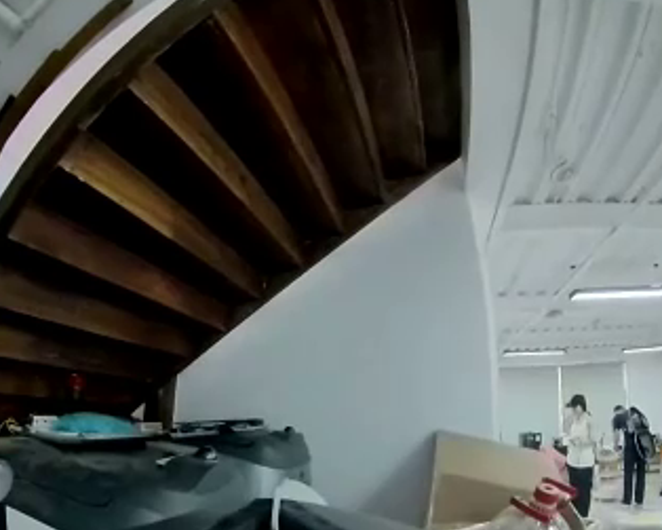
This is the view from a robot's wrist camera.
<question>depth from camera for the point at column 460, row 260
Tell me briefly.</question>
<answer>1.58 m from the camera.</answer>
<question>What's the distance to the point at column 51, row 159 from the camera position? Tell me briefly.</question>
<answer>I'd say 0.65 m.</answer>
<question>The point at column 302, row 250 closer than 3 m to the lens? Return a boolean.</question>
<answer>True</answer>
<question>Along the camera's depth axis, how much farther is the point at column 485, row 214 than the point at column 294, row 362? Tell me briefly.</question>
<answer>Estimated 0.42 m.</answer>
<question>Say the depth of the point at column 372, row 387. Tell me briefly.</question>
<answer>Maybe 1.41 m.</answer>
